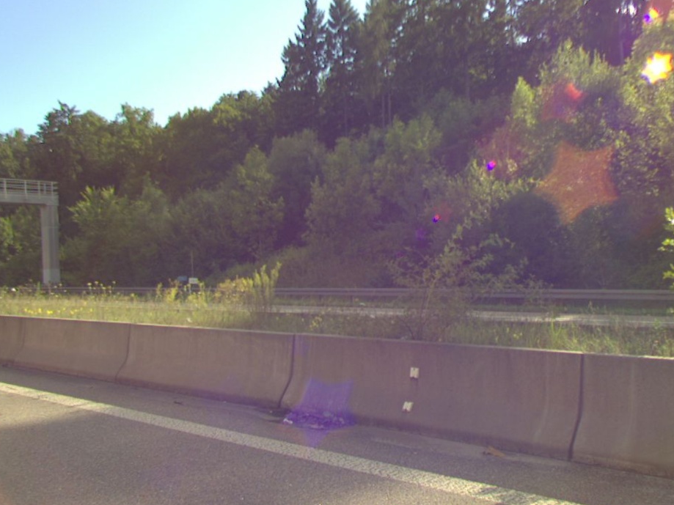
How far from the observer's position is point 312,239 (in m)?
44.6

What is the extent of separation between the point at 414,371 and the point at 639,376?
2176mm

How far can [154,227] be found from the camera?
53502mm

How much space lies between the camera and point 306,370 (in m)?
8.04

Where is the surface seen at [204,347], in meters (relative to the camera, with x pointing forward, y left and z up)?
(9.36, 1.67, -1.18)

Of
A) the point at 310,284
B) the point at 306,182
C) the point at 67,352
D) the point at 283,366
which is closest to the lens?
the point at 283,366

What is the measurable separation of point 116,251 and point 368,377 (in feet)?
170

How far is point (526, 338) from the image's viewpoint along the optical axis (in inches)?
269

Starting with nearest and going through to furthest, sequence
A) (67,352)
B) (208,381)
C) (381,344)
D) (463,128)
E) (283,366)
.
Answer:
(381,344), (283,366), (208,381), (67,352), (463,128)

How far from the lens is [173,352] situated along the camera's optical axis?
32.3 feet

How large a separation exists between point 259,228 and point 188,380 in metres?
35.8

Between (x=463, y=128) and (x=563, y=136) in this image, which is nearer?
(x=563, y=136)

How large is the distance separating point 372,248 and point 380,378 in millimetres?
31501

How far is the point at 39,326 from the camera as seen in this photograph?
1265 cm

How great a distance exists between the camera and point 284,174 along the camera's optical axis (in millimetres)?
55198

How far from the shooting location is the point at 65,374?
11.6 m

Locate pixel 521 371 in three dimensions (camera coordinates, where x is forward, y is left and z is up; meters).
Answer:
(6.24, -1.60, -1.00)

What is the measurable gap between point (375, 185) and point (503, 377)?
42804 mm

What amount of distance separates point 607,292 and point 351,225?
1617cm

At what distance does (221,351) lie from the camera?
9.18 meters

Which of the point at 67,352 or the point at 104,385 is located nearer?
the point at 104,385

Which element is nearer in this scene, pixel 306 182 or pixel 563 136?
pixel 563 136

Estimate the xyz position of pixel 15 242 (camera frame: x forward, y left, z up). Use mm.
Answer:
(66279, 28520, 846)
